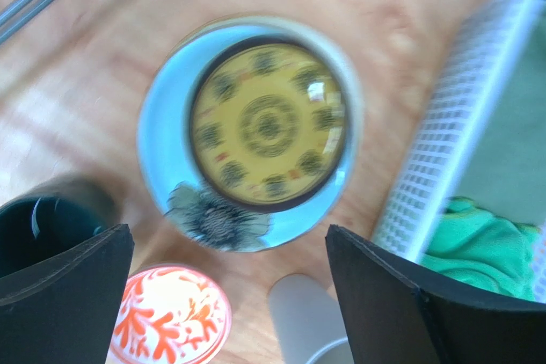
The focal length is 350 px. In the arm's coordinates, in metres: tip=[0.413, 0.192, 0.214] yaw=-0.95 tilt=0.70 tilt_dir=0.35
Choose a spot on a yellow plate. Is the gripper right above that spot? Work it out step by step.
Yellow plate: pixel (267, 125)
Where the gripper would land: (191, 173)
Error right in the image ≈ 0.069 m
Error up in the image ≈ 0.040 m
Image right, in the arm's axes = (cos(yaw), sin(yaw)) = (cos(-0.95), sin(-0.95)) = (0.582, -0.813)
Image up, in the arm's axes = (-sin(yaw), cos(yaw)) = (0.813, 0.582)
Move = error right * image right + error up * image up = 0.069 * (0.582, -0.813) + 0.040 * (0.813, 0.582) = (0.073, -0.033) m
New position = tip + move = (0.413, 0.192) + (0.073, -0.033) = (0.486, 0.159) m
Distance to move = sqrt(0.073^2 + (-0.033)^2) = 0.080 m
Lined up (within 0.02 m)? 0.080 >= 0.02, so no
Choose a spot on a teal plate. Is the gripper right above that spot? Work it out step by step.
Teal plate: pixel (162, 137)
Where the gripper would land: (191, 173)
Error right in the image ≈ -0.024 m
Error up in the image ≈ 0.032 m
Image right, in the arm's axes = (cos(yaw), sin(yaw)) = (cos(-0.95), sin(-0.95)) = (0.582, -0.813)
Image up, in the arm's axes = (-sin(yaw), cos(yaw)) = (0.813, 0.582)
Move = error right * image right + error up * image up = -0.024 * (0.582, -0.813) + 0.032 * (0.813, 0.582) = (0.012, 0.038) m
New position = tip + move = (0.413, 0.192) + (0.012, 0.038) = (0.425, 0.230) m
Distance to move = sqrt(0.012^2 + 0.038^2) = 0.040 m
Lined up (within 0.02 m)? 0.040 >= 0.02, so no
